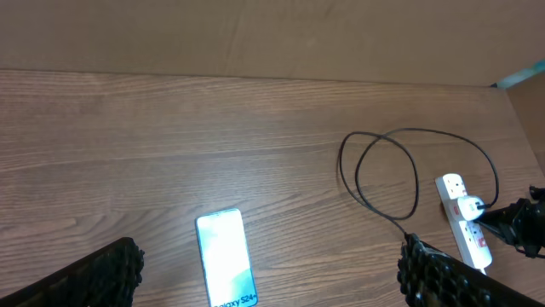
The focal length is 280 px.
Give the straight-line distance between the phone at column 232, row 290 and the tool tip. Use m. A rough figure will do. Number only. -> 0.40
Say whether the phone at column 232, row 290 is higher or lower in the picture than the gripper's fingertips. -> lower
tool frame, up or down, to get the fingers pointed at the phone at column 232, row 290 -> down
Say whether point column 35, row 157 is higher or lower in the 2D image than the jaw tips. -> higher
